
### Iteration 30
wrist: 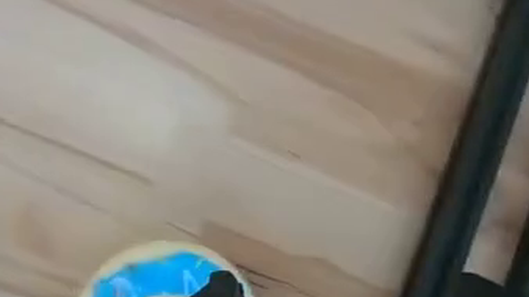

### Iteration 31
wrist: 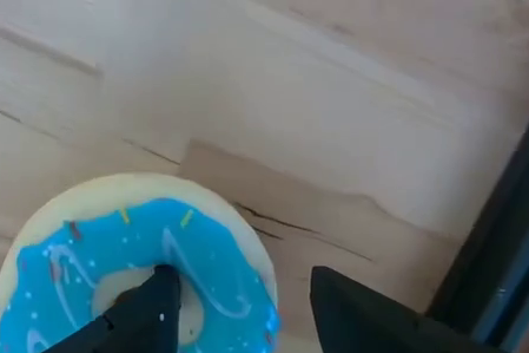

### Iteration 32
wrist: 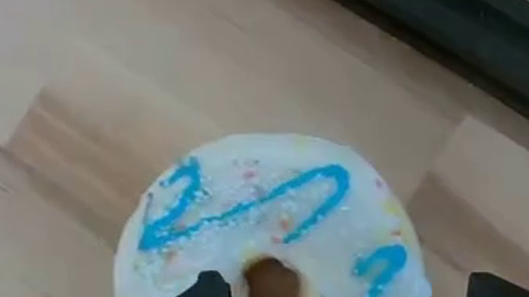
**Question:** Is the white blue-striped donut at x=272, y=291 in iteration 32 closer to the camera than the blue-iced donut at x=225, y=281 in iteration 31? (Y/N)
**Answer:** N


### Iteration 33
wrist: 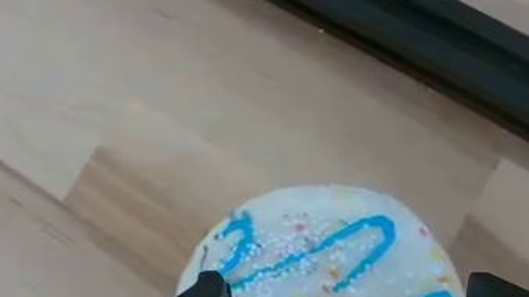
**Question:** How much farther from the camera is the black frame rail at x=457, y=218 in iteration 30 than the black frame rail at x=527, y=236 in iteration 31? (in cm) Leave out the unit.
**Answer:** 13.6

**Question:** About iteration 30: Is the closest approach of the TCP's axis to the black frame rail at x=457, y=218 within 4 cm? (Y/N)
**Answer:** N

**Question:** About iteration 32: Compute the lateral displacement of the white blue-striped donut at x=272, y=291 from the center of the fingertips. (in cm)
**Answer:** 1.8 to the left

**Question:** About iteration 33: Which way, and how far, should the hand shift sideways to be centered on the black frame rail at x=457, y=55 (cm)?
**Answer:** 3.4 to the right

